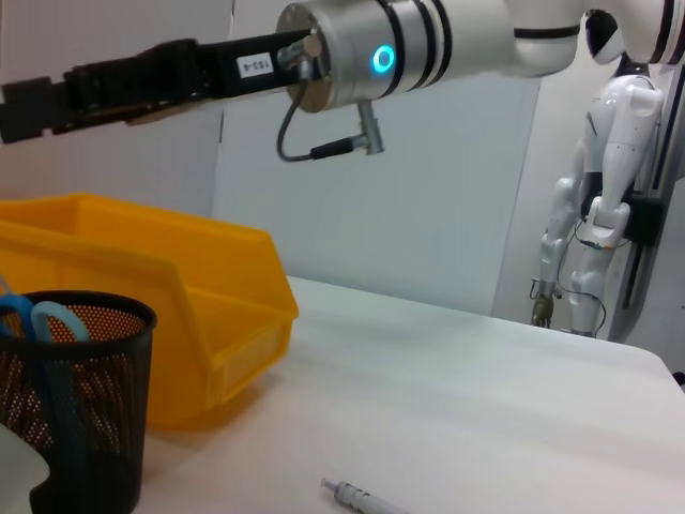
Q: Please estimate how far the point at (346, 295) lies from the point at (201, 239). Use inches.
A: About 12.7 in apart.
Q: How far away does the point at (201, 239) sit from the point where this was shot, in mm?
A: The point at (201, 239) sits about 541 mm away.
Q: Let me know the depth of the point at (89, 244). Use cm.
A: Somewhere near 42.0 cm.
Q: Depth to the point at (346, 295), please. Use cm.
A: The point at (346, 295) sits about 83.2 cm away.
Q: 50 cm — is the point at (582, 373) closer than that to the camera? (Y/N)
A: N
